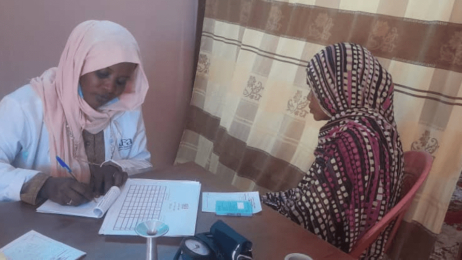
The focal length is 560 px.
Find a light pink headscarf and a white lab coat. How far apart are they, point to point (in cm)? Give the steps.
Light pink headscarf: at (68, 99), depth ≈ 187.8 cm
White lab coat: at (29, 147), depth ≈ 184.2 cm
Gap across the image ≈ 19.5 cm
Depth gap = 187.8 − 184.2 = 3.6 cm
Total distance = √(gap across the image² + depth gap²) = √(19.5² + 3.6²) = 19.8 cm
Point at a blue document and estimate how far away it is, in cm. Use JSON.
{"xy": [233, 208], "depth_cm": 164.7}
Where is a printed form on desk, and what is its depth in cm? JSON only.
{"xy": [155, 206], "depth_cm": 162.1}
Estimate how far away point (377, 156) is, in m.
1.656
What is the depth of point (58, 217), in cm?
155.0
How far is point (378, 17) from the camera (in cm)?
204.1
